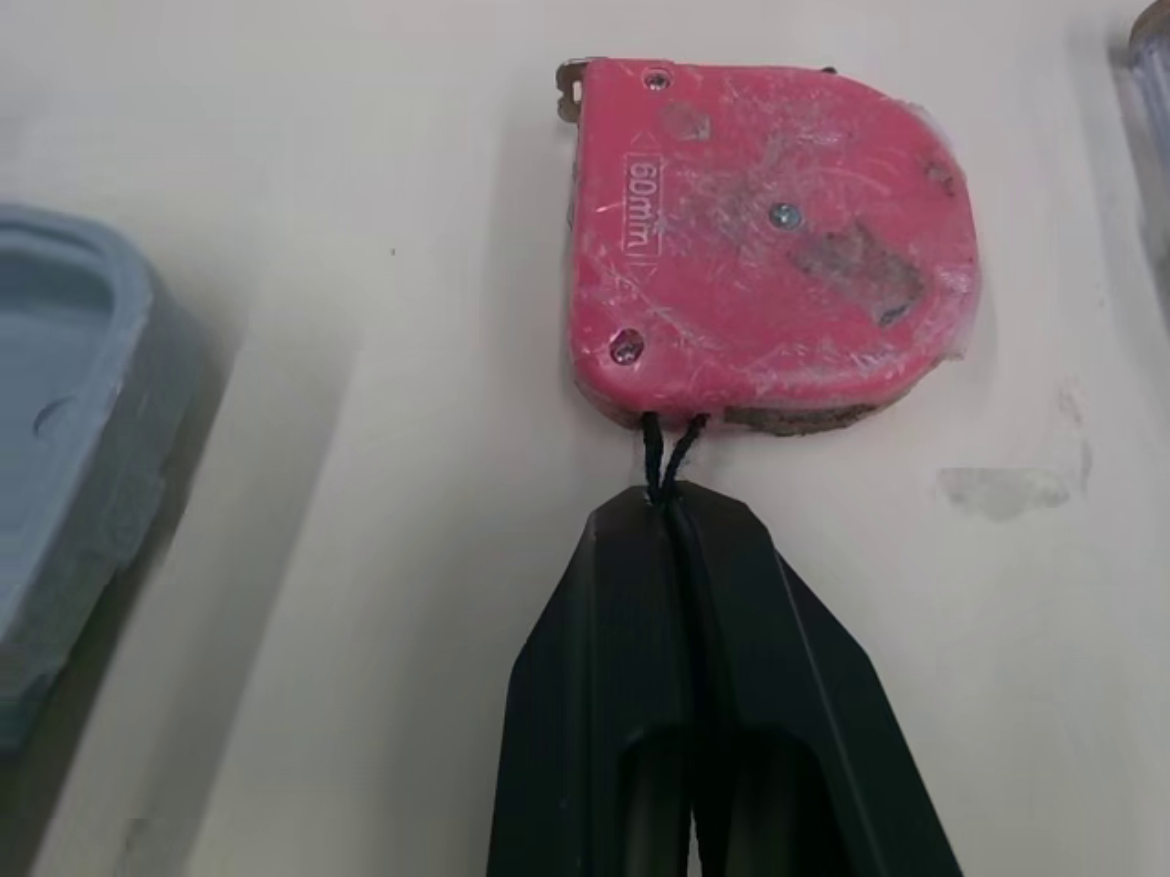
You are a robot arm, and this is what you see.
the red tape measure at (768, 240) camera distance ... 0.106 m
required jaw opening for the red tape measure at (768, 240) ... 0.061 m
